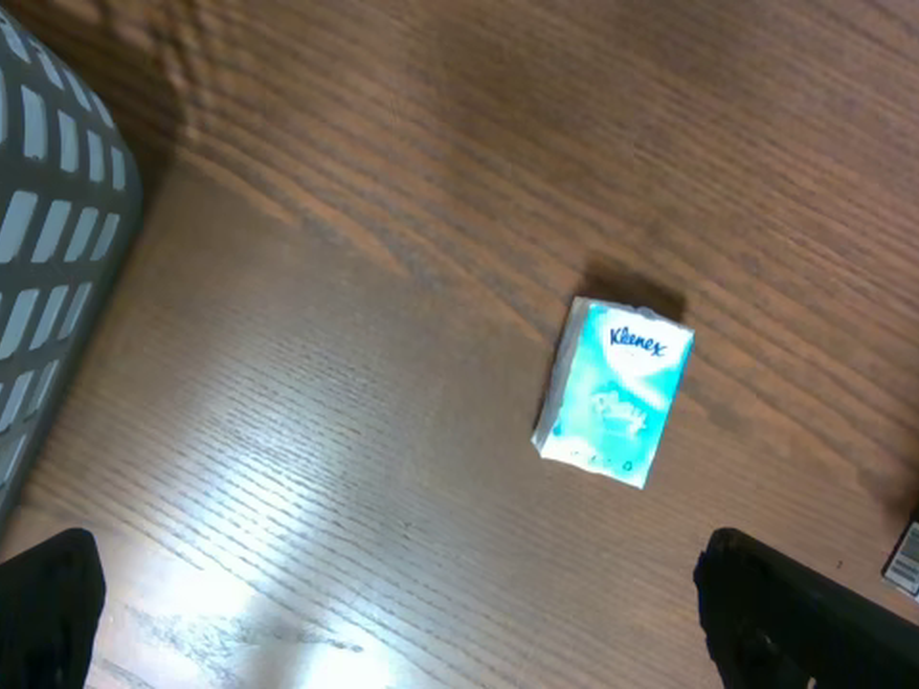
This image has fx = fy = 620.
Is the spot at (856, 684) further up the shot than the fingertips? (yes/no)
No.
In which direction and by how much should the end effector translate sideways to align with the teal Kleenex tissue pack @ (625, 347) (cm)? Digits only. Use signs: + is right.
+10.1
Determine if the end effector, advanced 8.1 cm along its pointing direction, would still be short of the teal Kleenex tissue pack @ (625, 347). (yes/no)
Yes.
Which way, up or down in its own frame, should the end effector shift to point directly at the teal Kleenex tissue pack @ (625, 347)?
down
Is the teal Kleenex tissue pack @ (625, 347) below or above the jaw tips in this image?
Above.
